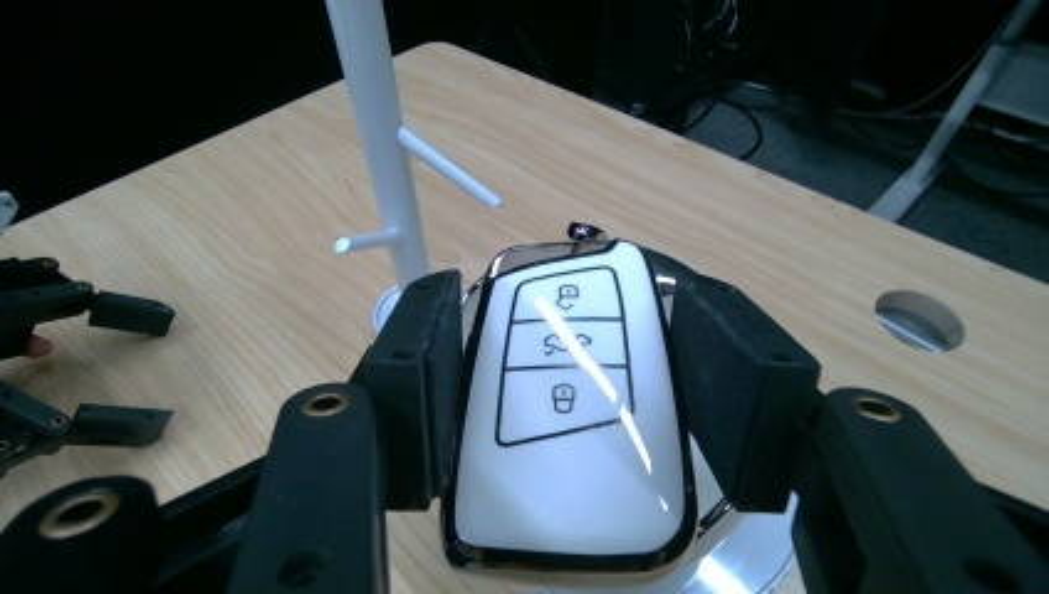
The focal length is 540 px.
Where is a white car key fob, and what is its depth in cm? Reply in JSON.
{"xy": [570, 498], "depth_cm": 8.2}
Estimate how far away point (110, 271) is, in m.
0.377
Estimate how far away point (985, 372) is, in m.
0.307
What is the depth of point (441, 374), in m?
0.084
